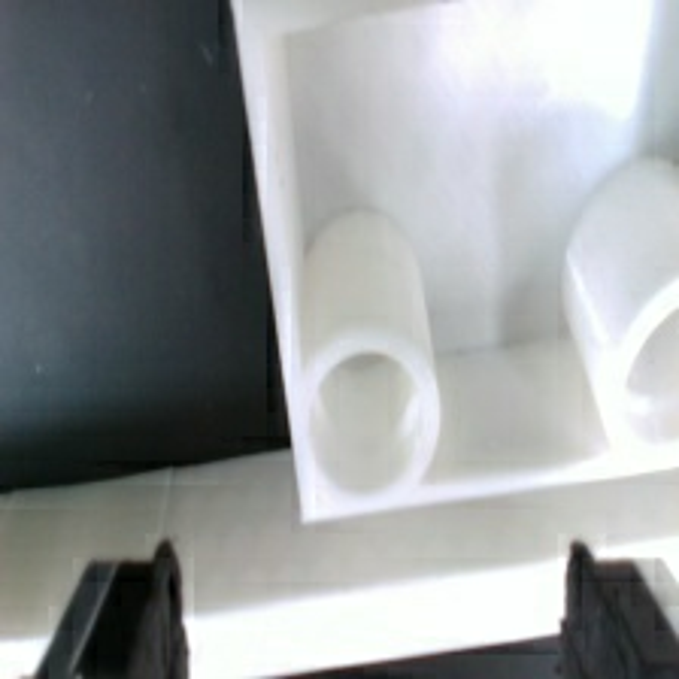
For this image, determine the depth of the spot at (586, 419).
Approx. 12.2 centimeters.
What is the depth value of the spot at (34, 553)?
Approx. 14.0 centimeters.
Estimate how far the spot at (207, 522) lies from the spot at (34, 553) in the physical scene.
Approx. 5.1 centimeters.
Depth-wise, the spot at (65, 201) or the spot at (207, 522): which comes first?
The spot at (65, 201).
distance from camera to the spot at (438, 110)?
Approx. 10.9 centimeters.
